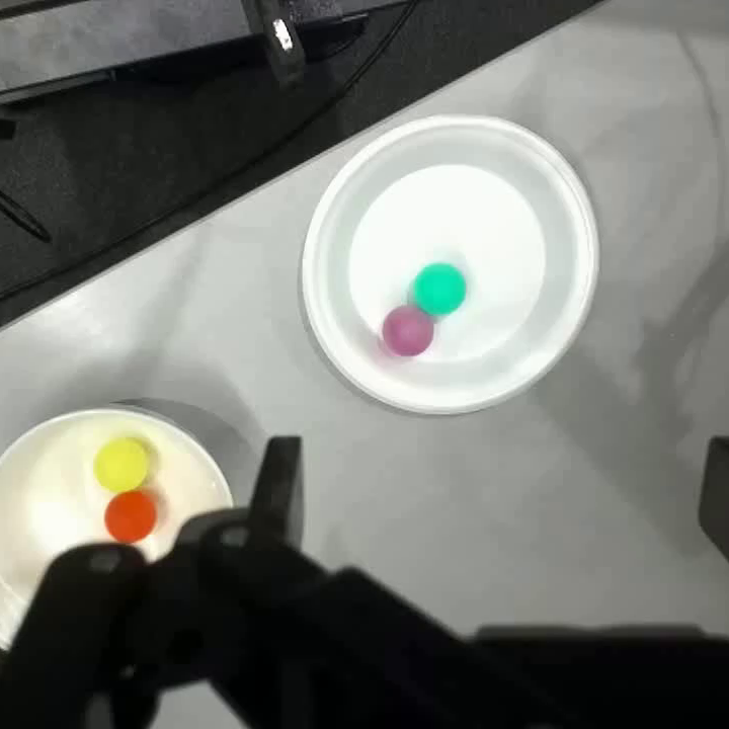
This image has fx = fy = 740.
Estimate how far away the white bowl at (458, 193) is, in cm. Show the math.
Actual span ≈ 22.1 cm
Edges: (450, 116), (450, 412)
Span in the image = 412 - 116 = 296 px
Depth = focal length × actual span / span in the image = 740 × 22.1 / 296 = 55.3 cm
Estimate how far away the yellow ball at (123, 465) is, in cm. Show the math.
Actual span ≈ 4.0 cm
Edges: (93, 465), (148, 465)
Span in the image = 148 - 93 = 55 px
Depth = focal length × actual span / span in the image = 740 × 4.0 / 55 = 53.8 cm
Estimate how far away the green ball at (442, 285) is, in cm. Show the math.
Actual span ≈ 3.9 cm
Edges: (420, 308), (458, 270)
Span in the image = √((458 - 420)² + (308 - 270)²) = 54 px
Depth = focal length × actual span / span in the image = 740 × 3.9 / 54 = 53.4 cm
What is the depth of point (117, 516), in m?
0.562
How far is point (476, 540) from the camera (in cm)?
64.4
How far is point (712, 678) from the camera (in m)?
0.088
